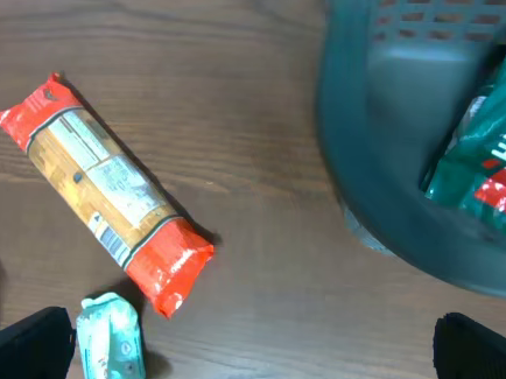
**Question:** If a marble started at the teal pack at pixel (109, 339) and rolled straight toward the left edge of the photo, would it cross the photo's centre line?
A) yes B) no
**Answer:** B) no

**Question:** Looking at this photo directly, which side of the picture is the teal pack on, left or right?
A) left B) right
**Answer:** A) left

